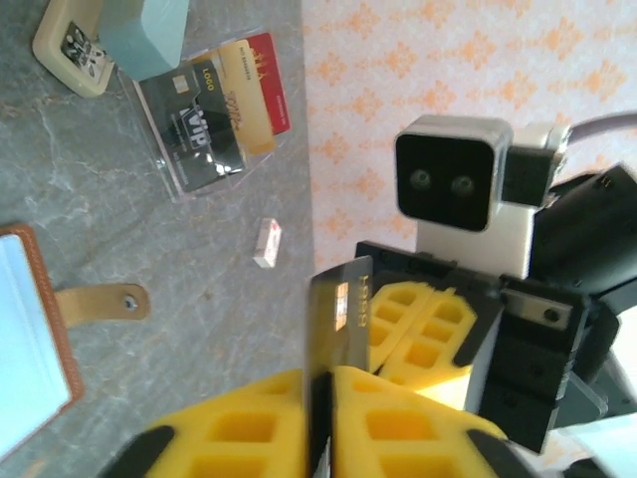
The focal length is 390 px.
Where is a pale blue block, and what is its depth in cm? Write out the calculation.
Location: (140, 30)
Edges: (100, 40), (182, 40)
Span in the image = 182 - 100 = 82 px
Actual span ≈ 4.4 cm
Depth = focal length × actual span / span in the image = 390 × 4.4 / 82 = 20.9 cm
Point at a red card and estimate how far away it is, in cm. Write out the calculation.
Location: (262, 44)
Edges: (258, 35), (285, 130)
Span in the image = √((285 - 258)² + (130 - 35)²) = 99 px
Actual span ≈ 8.4 cm
Depth = focal length × actual span / span in the image = 390 × 8.4 / 99 = 33.1 cm
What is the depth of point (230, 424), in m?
0.069
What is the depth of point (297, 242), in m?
0.615
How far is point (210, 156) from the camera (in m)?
0.315
